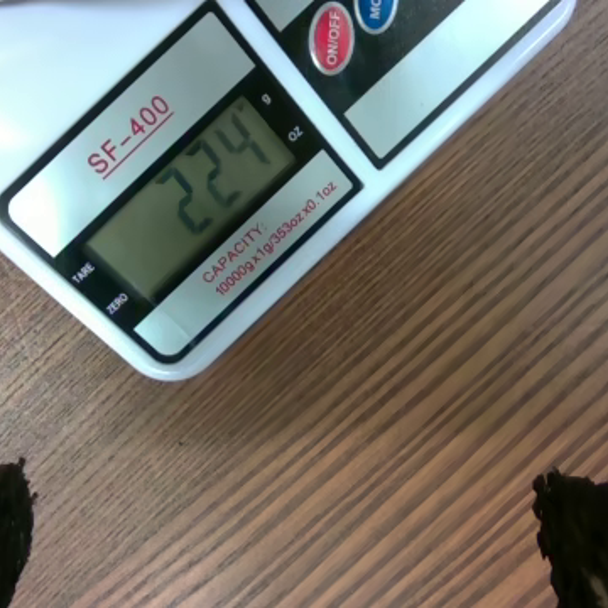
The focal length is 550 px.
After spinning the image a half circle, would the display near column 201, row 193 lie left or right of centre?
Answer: Right.
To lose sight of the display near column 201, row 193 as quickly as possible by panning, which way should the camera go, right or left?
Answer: Right.
